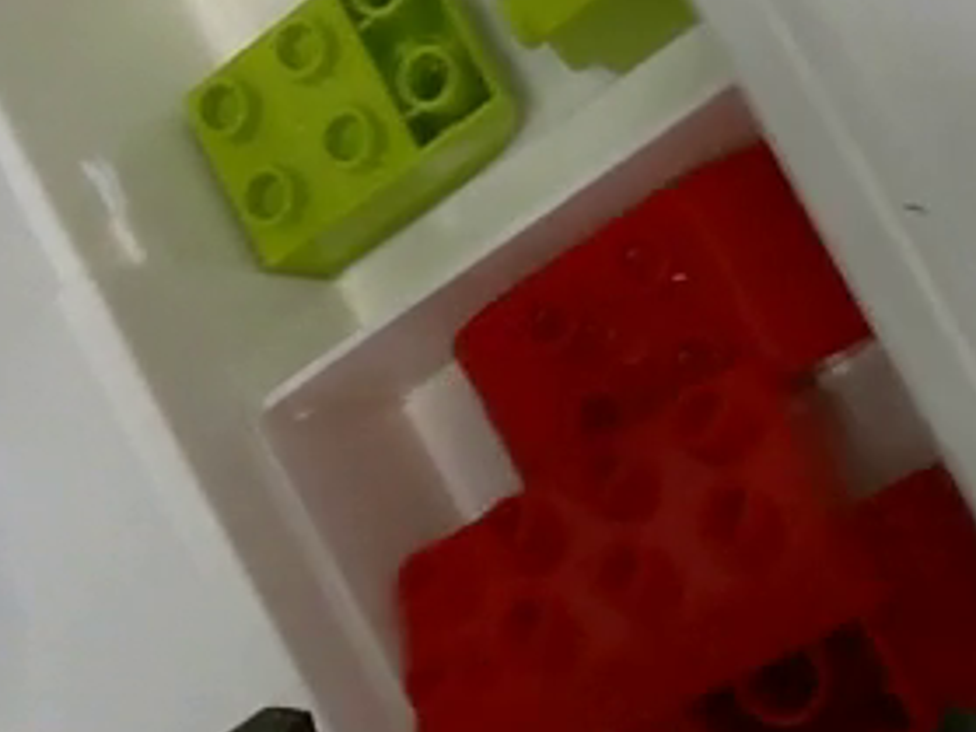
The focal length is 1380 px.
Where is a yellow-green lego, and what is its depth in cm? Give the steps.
Pixel: (369, 103)
Opposite edges: (230, 202), (473, 25)
Size in pixels = √((473 - 230)² + (202 - 25)²) = 301 px
Real size ≈ 4.6 cm
Depth = focal length × real size / size in pixels = 1380 × 4.6 / 301 = 21.1 cm
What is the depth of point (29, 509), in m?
0.26
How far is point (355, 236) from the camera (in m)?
0.22
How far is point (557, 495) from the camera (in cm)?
19.4
